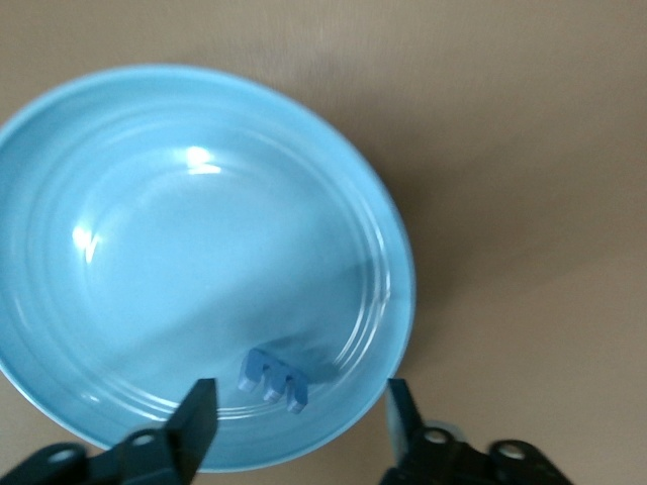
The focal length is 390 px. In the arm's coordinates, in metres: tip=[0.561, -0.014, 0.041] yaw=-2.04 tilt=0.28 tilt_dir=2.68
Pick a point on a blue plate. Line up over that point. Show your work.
Blue plate: at (192, 222)
Where the gripper would land: (305, 343)
Error right in the image ≈ -0.050 m
Error up in the image ≈ 0.063 m
Image right, in the arm's axes = (cos(yaw), sin(yaw)) = (cos(-2.04), sin(-2.04)) = (-0.452, -0.892)
Image up, in the arm's axes = (-sin(yaw), cos(yaw)) = (0.892, -0.452)
Move = error right × image right + error up × image up = -0.050 × (-0.452, -0.892) + 0.063 × (0.892, -0.452) = (0.079, 0.016) m
New position = tip + move = (0.561, -0.014) + (0.079, 0.016) = (0.640, 0.002) m
Distance to move = √(0.079² + 0.016²) = 0.081 m
Lined up already (within 0.02 m)? 0.081 ≥ 0.02, so no
